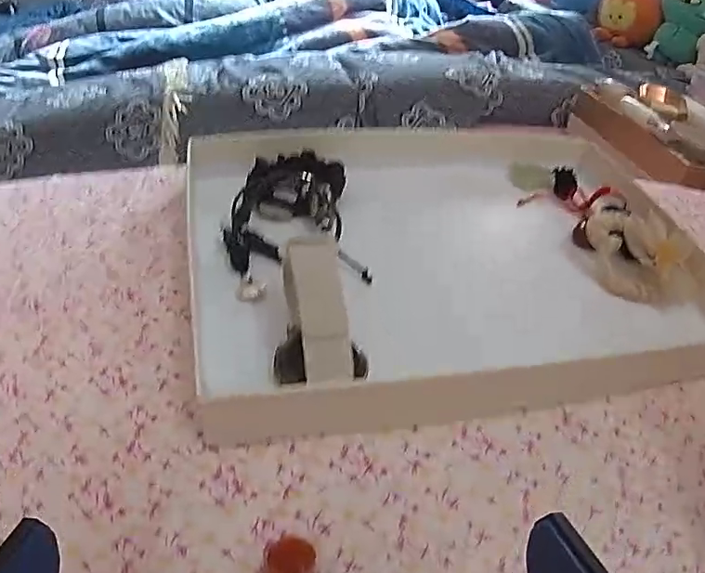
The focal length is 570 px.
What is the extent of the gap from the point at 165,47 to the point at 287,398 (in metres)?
1.158

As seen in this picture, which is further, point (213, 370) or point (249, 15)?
point (249, 15)

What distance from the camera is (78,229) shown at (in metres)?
0.350

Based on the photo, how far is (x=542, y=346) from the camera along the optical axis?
0.297 m

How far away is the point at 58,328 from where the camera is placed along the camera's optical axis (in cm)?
27.6

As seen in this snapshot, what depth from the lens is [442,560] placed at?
0.652 ft

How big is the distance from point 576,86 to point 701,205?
386 millimetres

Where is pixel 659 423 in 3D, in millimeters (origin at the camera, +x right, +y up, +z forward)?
(162, -65, 263)

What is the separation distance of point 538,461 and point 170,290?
21.0 cm

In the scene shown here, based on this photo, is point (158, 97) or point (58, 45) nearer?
point (158, 97)

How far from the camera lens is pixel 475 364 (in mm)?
282

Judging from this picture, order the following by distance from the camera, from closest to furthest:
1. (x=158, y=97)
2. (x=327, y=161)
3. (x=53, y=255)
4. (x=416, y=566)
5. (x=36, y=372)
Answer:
(x=416, y=566) < (x=36, y=372) < (x=53, y=255) < (x=327, y=161) < (x=158, y=97)

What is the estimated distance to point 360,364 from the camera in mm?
265

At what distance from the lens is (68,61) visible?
45.18 inches

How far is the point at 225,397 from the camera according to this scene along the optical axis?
211 mm

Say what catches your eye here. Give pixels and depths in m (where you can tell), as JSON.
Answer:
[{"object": "bed", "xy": [104, 76]}, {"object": "white watch", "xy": [318, 313], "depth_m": 0.249}, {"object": "white tray", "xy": [476, 392], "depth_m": 0.241}]

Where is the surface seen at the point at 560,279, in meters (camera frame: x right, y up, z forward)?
(0.132, 0.007, 0.348)

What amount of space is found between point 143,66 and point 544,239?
1064 millimetres
